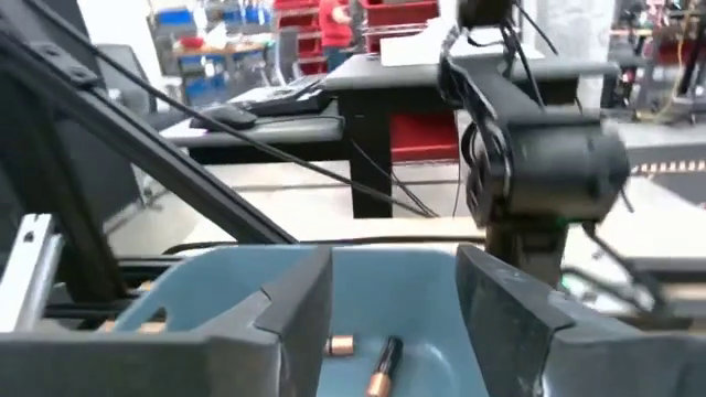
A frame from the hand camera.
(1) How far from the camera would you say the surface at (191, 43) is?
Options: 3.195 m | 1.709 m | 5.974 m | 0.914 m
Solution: 3.195 m
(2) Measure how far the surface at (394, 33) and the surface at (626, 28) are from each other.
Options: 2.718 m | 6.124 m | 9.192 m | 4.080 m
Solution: 4.080 m
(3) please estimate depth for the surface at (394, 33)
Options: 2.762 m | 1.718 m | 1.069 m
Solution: 1.718 m
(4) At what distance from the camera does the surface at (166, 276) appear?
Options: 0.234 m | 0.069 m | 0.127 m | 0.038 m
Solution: 0.234 m
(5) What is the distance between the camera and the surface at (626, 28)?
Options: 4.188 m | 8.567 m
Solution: 4.188 m
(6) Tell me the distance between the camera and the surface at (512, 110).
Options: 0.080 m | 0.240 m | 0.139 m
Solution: 0.240 m
